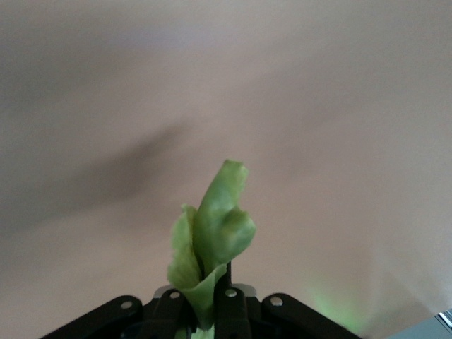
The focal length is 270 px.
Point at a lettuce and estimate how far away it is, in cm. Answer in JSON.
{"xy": [210, 234], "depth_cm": 13.5}
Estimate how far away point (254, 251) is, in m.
0.34
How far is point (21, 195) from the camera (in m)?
0.22
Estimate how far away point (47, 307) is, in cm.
29.6
